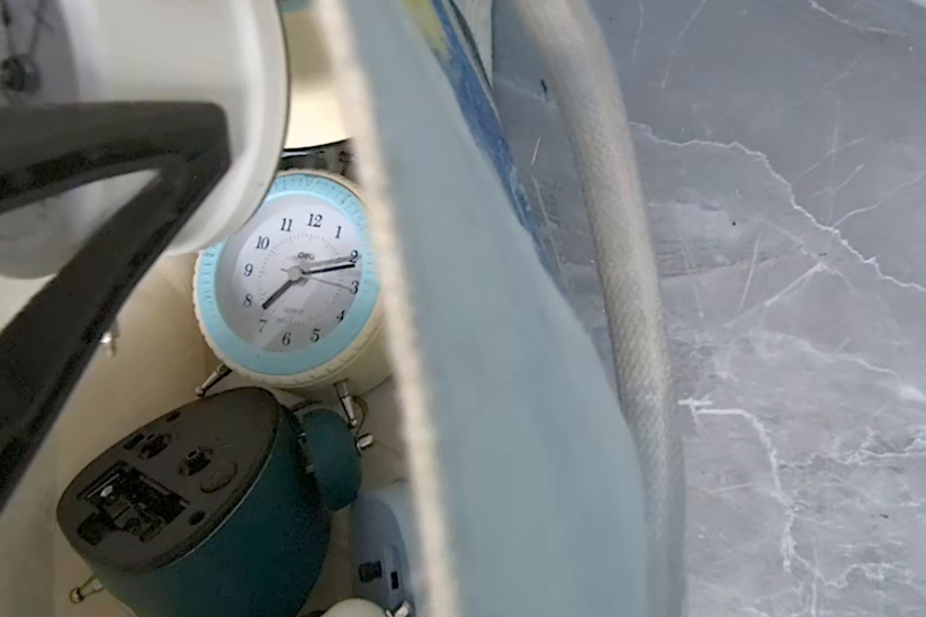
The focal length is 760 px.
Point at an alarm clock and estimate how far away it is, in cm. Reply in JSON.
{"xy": [199, 511], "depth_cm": 26.7}
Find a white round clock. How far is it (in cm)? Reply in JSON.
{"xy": [26, 6], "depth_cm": 15.6}
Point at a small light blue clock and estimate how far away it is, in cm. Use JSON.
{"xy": [289, 287], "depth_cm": 28.7}
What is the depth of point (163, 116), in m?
0.15
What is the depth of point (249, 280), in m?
0.29
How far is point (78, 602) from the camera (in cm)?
29.8
